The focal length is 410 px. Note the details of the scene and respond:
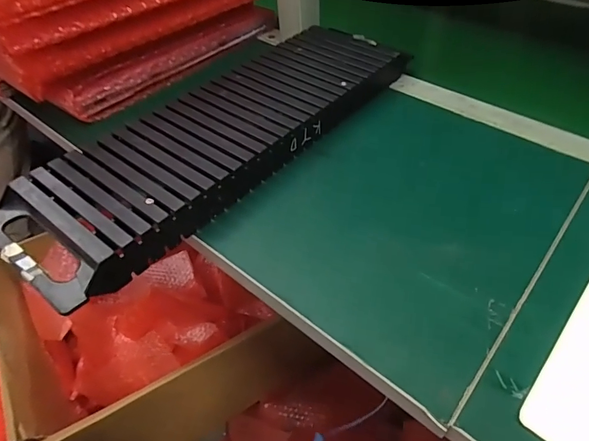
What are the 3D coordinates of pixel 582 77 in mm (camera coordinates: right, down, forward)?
(511, -254, 684)

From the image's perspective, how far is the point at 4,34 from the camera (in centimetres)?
40.0

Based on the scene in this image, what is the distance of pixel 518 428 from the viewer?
224mm

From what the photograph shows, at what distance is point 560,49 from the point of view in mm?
682

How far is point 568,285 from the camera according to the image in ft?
0.928

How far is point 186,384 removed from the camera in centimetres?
71.5

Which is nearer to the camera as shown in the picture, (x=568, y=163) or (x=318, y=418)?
(x=568, y=163)

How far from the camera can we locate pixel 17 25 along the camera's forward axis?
403 millimetres

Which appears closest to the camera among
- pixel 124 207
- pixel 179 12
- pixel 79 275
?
pixel 79 275

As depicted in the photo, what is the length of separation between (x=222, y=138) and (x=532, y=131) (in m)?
0.320

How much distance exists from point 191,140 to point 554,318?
33.0 centimetres

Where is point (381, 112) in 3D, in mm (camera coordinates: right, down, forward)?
(100, -124, 462)

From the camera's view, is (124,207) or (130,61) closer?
(124,207)

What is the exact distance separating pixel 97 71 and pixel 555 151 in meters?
0.506

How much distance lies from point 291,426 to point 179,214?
1.933 ft

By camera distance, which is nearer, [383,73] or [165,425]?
[383,73]

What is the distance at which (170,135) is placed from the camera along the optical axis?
397 mm

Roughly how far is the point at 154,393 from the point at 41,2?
0.556 metres

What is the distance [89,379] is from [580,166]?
3.115 feet

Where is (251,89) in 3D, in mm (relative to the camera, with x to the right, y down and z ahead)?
(-44, -140, 445)

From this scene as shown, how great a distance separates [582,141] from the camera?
0.400 metres

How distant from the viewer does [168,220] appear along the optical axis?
12.73 inches

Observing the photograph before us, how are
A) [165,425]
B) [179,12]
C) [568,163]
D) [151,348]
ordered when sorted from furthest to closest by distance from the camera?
1. [151,348]
2. [165,425]
3. [179,12]
4. [568,163]
